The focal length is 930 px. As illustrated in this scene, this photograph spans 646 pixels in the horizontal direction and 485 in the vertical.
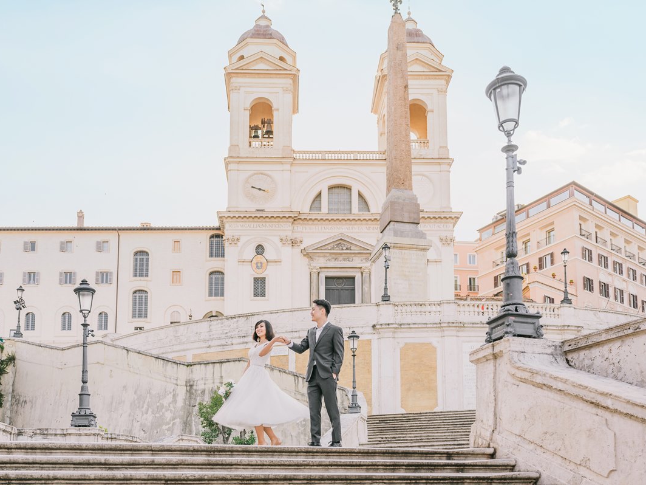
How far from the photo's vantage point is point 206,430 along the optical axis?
23797 millimetres

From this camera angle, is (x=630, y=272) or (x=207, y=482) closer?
(x=207, y=482)

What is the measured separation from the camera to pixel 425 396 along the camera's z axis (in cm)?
3135

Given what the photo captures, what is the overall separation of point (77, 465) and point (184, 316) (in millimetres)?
47472

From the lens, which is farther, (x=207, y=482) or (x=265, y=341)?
(x=265, y=341)

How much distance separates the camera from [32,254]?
56.5 m

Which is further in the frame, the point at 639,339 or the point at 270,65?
the point at 270,65

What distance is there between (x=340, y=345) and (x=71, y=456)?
3.48 m

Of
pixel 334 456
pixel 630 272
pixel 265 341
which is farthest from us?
pixel 630 272

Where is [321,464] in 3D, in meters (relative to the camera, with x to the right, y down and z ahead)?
(-0.01, 1.90, 7.97)

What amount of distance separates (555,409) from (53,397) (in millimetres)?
23013

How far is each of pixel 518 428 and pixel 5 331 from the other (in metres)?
51.0

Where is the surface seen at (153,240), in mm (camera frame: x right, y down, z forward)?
(-10249, -92, 56140)

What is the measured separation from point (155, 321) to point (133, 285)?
2.59 m

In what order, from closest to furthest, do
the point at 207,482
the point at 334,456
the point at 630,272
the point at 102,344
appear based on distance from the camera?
1. the point at 207,482
2. the point at 334,456
3. the point at 102,344
4. the point at 630,272

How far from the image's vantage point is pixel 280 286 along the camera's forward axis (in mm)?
50321

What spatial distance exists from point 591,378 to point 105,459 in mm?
4236

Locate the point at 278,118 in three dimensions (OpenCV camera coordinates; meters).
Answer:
(-2.53, -7.09, 53.44)

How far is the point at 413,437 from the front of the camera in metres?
22.4

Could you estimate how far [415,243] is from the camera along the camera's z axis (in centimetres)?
3667

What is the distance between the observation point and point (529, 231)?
232 ft

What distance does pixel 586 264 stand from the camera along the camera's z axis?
64644 millimetres

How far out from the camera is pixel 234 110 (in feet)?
175
